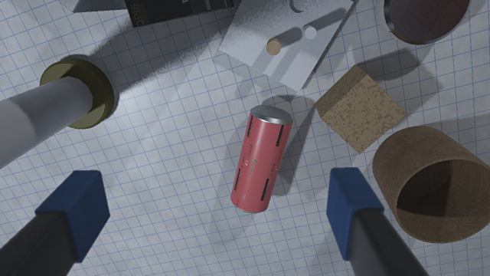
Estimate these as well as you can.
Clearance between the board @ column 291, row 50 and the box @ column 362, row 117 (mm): 27
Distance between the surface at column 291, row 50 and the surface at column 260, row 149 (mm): 120
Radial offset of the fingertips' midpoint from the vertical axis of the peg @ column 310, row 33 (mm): 61
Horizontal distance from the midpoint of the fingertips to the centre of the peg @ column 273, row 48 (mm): 20
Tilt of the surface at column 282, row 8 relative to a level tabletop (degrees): 0
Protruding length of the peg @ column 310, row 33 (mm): 41
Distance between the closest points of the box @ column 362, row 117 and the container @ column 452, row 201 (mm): 36
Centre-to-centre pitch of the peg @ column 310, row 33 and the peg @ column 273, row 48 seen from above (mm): 40
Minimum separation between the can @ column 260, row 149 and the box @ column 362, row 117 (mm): 31
